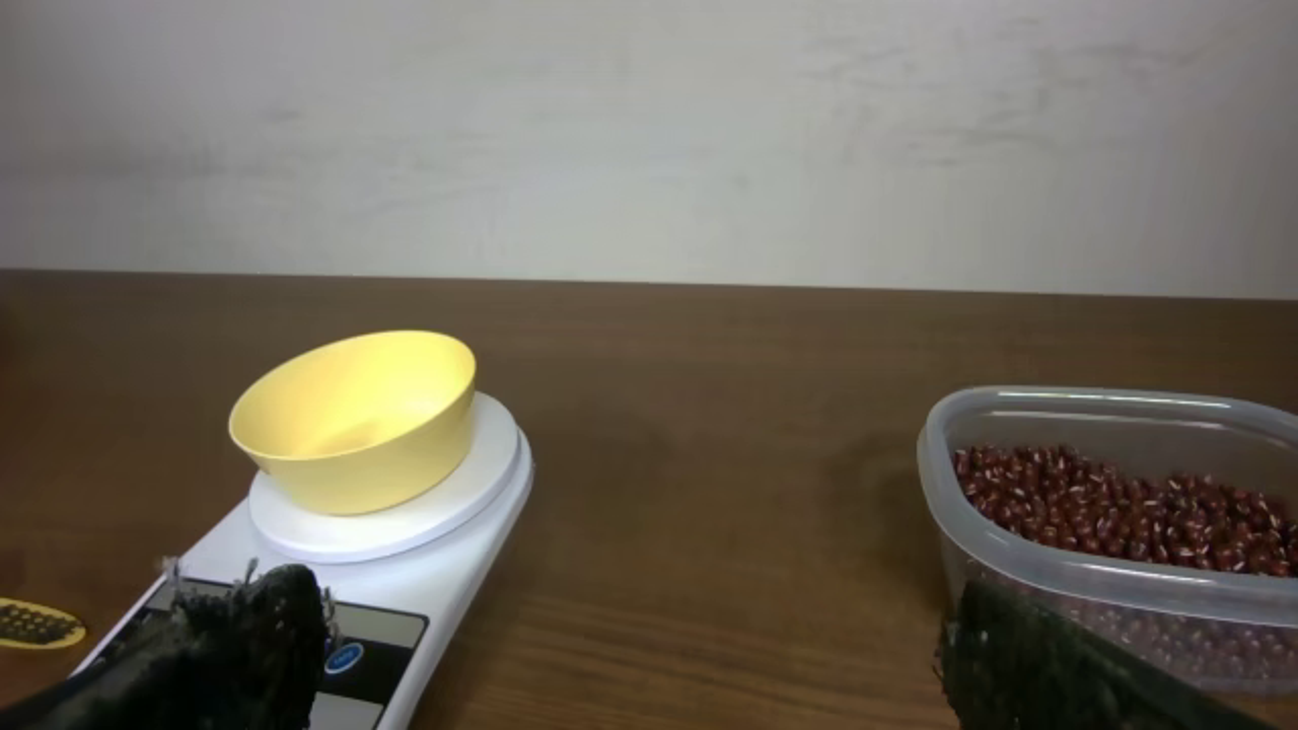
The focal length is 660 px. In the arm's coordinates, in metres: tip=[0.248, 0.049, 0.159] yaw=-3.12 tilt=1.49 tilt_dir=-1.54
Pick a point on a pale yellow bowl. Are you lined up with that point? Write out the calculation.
Pale yellow bowl: at (349, 422)
Going straight down, the gripper lands: below the picture
Offset right in the picture ≈ -0.183 m
Offset up in the picture ≈ 0.250 m
Picture right, in the arm's axes = (cos(yaw), sin(yaw)) = (cos(-3.12), sin(-3.12)) = (-1.000, -0.022)
Picture up, in the arm's axes = (-sin(yaw), cos(yaw)) = (0.022, -1.000)
Move = offset right · picture right + offset up · picture up = -0.183 · (-1.000, -0.022) + 0.250 · (0.022, -1.000) = (0.189, -0.246) m
Goal = tip + move = (0.248, 0.049) + (0.189, -0.246) = (0.437, -0.197) m
Length of the move = √(0.189² + (-0.246)²) = 0.310 m
Lined up (within 0.02 m)? 0.310 ≥ 0.02, so no
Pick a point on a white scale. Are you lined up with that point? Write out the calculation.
White scale: at (402, 558)
Going straight down, the gripper lands: below the picture
Offset right in the picture ≈ -0.129 m
Offset up in the picture ≈ 0.162 m
Picture right, in the arm's axes = (cos(yaw), sin(yaw)) = (cos(-3.12), sin(-3.12)) = (-1.000, -0.022)
Picture up, in the arm's axes = (-sin(yaw), cos(yaw)) = (0.022, -1.000)
Move = offset right · picture right + offset up · picture up = -0.129 · (-1.000, -0.022) + 0.162 · (0.022, -1.000) = (0.133, -0.159) m
Goal = tip + move = (0.248, 0.049) + (0.133, -0.159) = (0.381, -0.110) m
Length of the move = √(0.133² + (-0.159)²) = 0.207 m
Lined up (within 0.02 m)? 0.207 ≥ 0.02, so no
